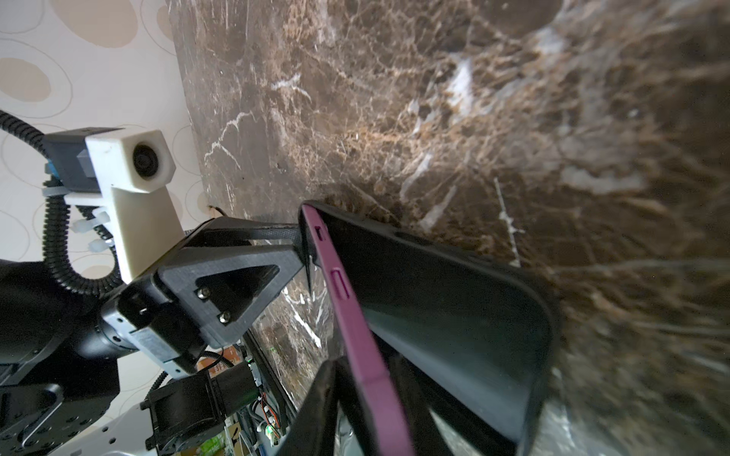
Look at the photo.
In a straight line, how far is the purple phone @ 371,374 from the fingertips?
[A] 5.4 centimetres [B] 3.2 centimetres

[B]

